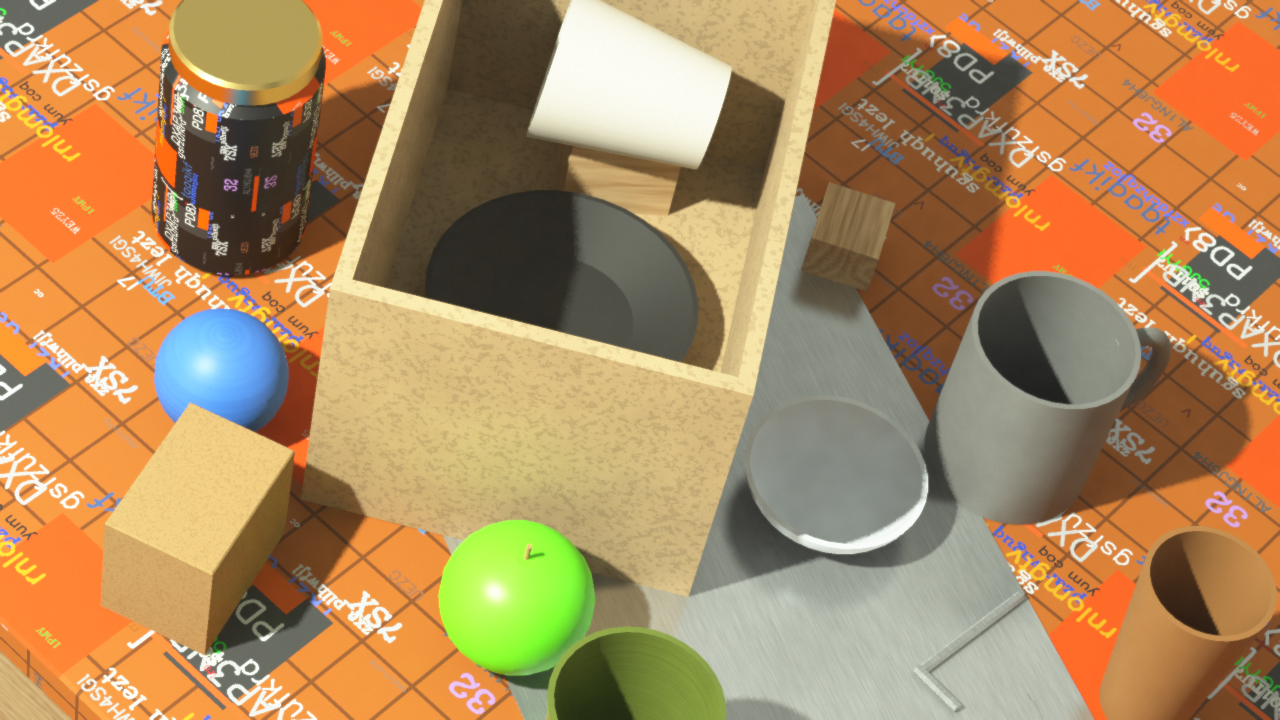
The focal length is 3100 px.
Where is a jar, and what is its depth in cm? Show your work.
Pixel: (237, 132)
Endpoints: (156, 130), (316, 140)
Size in the image = √((316 − 156)² + (140 − 130)²) = 160 px
Real size ≈ 8.1 cm
Depth = focal length × real size / size in the image = 3100 × 8.1 / 160 = 156.9 cm
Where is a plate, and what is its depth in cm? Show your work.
Pixel: (569, 271)
Endpoints: (446, 231), (696, 294)
Size in the image = √((696 − 446)² + (294 − 231)²) = 258 px
Real size ≈ 13.6 cm
Depth = focal length × real size / size in the image = 3100 × 13.6 / 258 = 163.4 cm
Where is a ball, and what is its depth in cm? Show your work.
Pixel: (222, 368)
Endpoints: (155, 360), (288, 375)
Size in the image = √((288 − 155)² + (375 − 360)²) = 134 px
Real size ≈ 6.6 cm
Depth = focal length × real size / size in the image = 3100 × 6.6 / 134 = 152.7 cm
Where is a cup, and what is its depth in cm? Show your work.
Pixel: (1203, 599)
Endpoints: (1127, 611), (1243, 652)
Size in the image = √((1243 − 1127)² + (652 − 611)²) = 123 px
Real size ≈ 5.8 cm
Depth = focal length × real size / size in the image = 3100 × 5.8 / 123 = 146.2 cm
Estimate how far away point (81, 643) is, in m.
1.483
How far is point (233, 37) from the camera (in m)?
1.534
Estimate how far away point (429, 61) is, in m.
1.556
